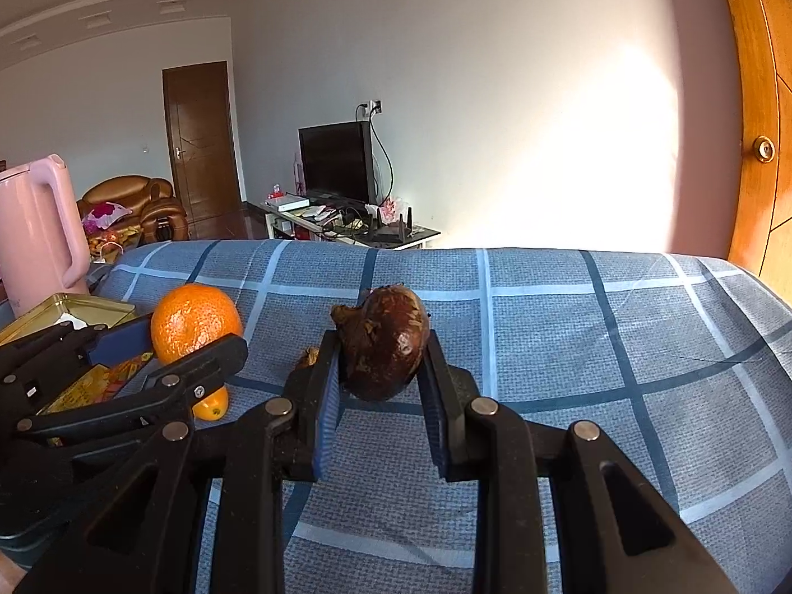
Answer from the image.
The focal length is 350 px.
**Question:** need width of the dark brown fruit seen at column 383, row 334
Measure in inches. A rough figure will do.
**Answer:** ~1 in.

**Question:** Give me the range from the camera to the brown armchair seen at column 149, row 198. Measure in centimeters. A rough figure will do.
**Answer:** ~316 cm.

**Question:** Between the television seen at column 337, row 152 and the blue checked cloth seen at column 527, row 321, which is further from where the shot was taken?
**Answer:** The television.

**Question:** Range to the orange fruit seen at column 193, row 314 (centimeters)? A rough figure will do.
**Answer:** ~14 cm.

